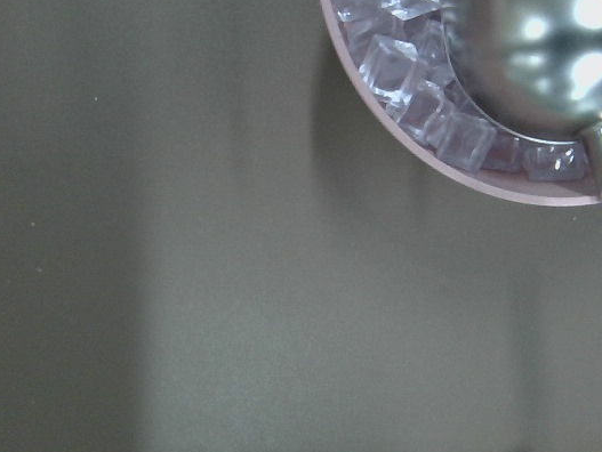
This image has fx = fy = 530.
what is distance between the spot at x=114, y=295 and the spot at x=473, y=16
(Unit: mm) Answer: 228 millimeters
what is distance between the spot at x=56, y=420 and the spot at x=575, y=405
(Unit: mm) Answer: 306 millimeters
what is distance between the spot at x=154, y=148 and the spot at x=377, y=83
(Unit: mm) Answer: 130 millimeters
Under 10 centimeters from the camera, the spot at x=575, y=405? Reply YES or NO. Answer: NO
